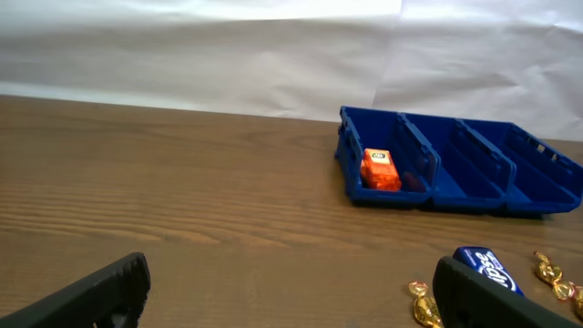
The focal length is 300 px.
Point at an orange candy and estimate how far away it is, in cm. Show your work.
Position in the image: (379, 173)
Endpoints: (360, 167), (397, 171)
Apparent span = sqrt((397 - 360)**2 + (171 - 167)**2) = 37 px
Real span ~ 4.7 cm
Depth = focal length * real span / apparent span = 300 * 4.7 / 37 = 38.1 cm
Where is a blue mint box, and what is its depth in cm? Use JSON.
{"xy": [476, 256], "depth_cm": 30.3}
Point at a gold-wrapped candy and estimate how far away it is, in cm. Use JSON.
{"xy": [425, 312], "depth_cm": 26.3}
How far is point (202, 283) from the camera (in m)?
0.278
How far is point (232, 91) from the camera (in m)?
0.594
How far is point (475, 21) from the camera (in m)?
0.519
